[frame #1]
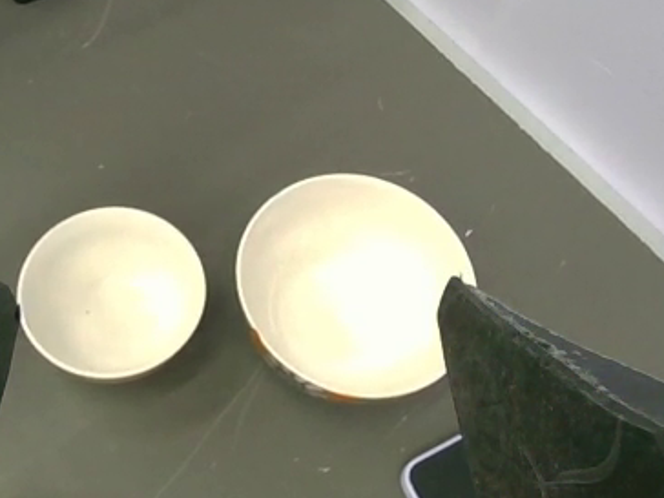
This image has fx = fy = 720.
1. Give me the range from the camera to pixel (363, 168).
59.0cm
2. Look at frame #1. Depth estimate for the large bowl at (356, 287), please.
52.1cm
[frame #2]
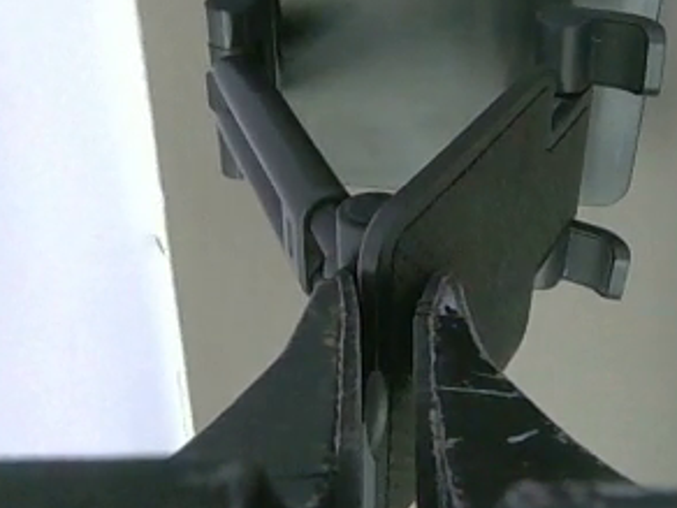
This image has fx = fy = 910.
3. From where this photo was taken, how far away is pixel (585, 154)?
21.7cm
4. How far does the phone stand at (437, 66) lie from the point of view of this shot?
22.2cm
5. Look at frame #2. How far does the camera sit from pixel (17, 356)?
41.7cm
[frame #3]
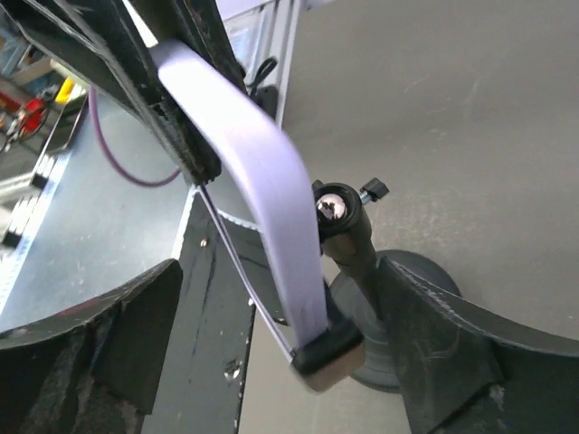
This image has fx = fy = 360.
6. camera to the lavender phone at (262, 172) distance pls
6.3cm
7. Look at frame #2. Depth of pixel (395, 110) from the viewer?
23.1cm
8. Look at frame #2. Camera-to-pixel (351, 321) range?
12.2cm
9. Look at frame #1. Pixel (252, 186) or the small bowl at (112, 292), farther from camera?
pixel (252, 186)
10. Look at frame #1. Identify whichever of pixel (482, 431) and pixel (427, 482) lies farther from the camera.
pixel (427, 482)
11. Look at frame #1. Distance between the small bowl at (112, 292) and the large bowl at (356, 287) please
17.2cm
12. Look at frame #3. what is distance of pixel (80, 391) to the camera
7.5cm
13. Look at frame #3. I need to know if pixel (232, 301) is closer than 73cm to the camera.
yep
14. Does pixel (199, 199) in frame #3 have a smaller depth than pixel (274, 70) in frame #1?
yep
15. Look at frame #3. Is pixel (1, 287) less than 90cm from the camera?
yep
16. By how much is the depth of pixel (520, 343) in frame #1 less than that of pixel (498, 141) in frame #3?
19.8cm
